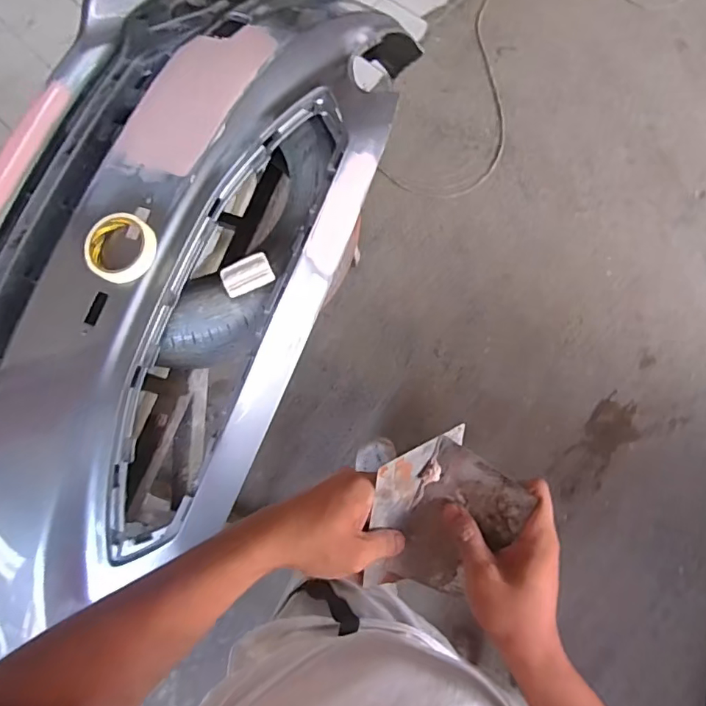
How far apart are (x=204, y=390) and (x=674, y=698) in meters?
1.330

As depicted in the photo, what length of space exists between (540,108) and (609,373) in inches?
41.86

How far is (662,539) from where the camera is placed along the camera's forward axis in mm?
1364

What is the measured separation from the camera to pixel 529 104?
1.927 meters

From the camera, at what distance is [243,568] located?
36.7 cm

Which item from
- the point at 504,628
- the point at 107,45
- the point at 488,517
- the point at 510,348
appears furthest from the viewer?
the point at 510,348

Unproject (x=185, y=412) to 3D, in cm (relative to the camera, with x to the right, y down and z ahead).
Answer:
(-31.0, 11.0, 93.8)

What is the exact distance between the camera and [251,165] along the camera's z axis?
781mm

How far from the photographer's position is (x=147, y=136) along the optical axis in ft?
2.530

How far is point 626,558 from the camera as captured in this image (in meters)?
1.363

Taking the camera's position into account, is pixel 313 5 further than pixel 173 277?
Yes

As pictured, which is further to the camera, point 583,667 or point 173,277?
point 583,667

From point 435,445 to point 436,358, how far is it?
119.0 cm

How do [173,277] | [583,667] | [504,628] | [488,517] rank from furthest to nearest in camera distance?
[583,667] > [173,277] > [488,517] > [504,628]

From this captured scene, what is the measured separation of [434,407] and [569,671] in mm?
1155

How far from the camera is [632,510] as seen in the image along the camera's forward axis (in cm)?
140.6

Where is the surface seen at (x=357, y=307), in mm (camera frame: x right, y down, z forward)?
(14, -151, 1688)

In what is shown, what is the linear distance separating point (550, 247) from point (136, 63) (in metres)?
1.297

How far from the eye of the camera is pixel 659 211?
5.669 feet

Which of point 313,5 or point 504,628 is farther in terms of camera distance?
point 313,5

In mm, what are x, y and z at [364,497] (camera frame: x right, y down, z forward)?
(9, 111, 389)

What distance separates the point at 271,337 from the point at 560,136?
1606 mm

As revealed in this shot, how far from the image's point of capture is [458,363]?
1583 millimetres
